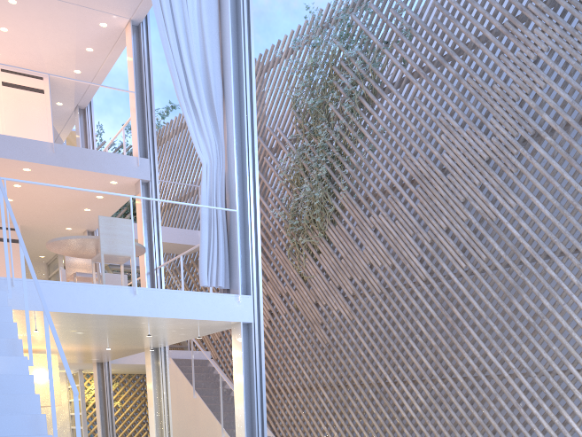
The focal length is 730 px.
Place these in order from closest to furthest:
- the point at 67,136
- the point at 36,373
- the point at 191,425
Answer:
the point at 36,373
the point at 191,425
the point at 67,136

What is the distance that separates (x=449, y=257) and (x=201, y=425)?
3.36 meters

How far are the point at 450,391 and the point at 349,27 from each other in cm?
327

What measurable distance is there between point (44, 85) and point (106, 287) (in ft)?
12.9

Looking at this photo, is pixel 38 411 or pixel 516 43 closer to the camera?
pixel 38 411

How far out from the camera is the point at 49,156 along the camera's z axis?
6389mm

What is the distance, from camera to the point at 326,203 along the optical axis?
23.6 feet

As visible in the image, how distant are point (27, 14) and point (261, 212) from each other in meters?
2.50

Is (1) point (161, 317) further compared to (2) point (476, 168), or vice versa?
(2) point (476, 168)

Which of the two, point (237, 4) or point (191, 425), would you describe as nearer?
point (237, 4)

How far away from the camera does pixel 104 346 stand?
6236mm

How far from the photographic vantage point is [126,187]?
692cm

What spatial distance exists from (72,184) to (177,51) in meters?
2.18

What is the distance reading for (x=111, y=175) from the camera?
6.60 meters

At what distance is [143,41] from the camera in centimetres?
700

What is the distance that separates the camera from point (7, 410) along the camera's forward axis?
3.30 metres

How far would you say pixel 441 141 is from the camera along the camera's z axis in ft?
20.1

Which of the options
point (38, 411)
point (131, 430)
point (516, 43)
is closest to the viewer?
point (38, 411)

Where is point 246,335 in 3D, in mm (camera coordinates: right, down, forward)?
(-295, 703, 4871)

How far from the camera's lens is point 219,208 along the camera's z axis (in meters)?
4.87

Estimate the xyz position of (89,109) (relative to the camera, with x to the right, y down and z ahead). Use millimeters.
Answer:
(-2023, -969, 8619)

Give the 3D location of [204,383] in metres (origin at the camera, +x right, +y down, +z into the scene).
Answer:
(-0.98, 1.69, 8.14)

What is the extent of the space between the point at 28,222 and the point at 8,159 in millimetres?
1839
